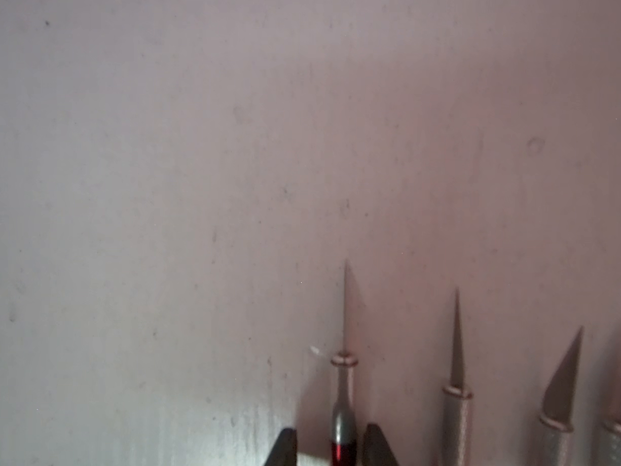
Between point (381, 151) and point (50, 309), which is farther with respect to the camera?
point (50, 309)

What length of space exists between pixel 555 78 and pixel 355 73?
1.98 inches

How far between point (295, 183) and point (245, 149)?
0.017 m

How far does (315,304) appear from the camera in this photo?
97 millimetres

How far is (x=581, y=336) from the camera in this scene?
3.22 inches

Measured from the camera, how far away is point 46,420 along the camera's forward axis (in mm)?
116

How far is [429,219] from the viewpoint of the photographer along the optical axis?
90 mm

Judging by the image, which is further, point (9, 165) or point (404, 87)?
point (9, 165)

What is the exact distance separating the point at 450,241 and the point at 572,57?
0.168 ft

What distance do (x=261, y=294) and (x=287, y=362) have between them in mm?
20

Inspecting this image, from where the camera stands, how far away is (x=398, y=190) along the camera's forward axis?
0.092 m

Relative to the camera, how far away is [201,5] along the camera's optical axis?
0.332 ft

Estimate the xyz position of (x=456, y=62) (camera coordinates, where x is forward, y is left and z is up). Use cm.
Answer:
(8.8, -3.8, 4.1)

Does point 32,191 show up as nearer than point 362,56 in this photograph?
No

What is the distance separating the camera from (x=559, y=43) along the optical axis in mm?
83

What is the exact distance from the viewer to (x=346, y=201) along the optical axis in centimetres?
9.5

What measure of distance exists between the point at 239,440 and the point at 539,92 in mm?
124

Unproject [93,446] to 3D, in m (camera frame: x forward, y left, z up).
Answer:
(0.113, 0.071, -0.066)

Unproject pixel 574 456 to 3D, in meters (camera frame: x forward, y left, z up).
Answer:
(0.083, -0.070, -0.055)

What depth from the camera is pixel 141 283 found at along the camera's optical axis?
0.108m

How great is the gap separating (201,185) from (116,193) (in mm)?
28
